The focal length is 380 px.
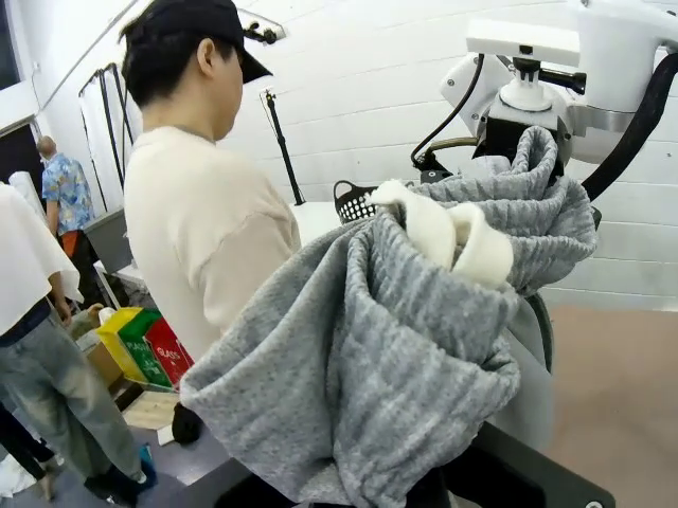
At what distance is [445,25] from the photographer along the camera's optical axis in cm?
141.2

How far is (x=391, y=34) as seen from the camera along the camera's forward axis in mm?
1550

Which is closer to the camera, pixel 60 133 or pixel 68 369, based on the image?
pixel 68 369

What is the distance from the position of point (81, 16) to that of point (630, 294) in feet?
15.21

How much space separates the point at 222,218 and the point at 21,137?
5132mm

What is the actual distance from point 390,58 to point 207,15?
1406mm

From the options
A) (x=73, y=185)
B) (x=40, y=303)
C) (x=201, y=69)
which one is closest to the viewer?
(x=201, y=69)

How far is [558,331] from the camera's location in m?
0.69

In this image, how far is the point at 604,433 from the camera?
0.47 metres

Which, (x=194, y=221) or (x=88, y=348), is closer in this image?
(x=194, y=221)

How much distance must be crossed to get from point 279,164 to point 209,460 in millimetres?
1702

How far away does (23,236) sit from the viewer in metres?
1.10

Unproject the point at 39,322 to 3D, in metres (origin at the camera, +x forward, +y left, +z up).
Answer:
(1.153, 1.151, -0.249)

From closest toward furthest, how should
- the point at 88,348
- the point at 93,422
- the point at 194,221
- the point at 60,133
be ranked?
1. the point at 194,221
2. the point at 93,422
3. the point at 88,348
4. the point at 60,133

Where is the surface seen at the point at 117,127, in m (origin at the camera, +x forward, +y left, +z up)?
(2.879, 1.951, 1.162)

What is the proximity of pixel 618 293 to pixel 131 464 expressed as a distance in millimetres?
2571

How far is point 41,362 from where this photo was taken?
1.17 metres

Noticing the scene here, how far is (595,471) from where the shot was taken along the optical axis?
1.370ft

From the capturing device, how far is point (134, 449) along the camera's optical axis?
1528 millimetres

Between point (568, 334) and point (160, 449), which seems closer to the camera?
point (568, 334)

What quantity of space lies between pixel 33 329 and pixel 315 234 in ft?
3.88

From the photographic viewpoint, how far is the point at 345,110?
1.87m

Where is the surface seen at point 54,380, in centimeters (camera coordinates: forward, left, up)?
(124.1, 118.6, -51.5)
